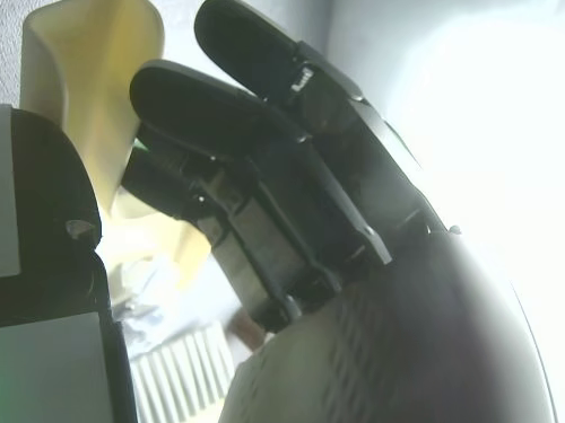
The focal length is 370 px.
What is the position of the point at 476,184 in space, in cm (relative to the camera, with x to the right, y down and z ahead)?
(14.2, -2.0, 26.6)

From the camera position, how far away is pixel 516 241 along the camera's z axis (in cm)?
27.1

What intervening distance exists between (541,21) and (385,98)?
0.112 m

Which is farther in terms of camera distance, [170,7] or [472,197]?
[472,197]

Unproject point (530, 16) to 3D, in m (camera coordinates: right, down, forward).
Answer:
(0.121, -0.096, 0.179)

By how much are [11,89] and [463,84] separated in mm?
228

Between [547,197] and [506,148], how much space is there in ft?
0.143

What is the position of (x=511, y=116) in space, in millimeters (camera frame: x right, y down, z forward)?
(137, -57, 218)

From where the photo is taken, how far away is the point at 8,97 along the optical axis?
14.6 cm

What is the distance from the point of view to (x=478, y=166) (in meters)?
0.255

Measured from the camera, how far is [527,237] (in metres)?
0.263

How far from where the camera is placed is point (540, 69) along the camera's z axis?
19.1cm

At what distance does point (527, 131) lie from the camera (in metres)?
0.217

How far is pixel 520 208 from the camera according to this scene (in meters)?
0.252

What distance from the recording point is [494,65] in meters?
0.208

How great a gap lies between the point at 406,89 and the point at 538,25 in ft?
0.295

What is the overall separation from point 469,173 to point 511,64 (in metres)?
0.083

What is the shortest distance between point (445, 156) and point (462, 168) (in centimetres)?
1.5

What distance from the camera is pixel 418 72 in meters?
0.245
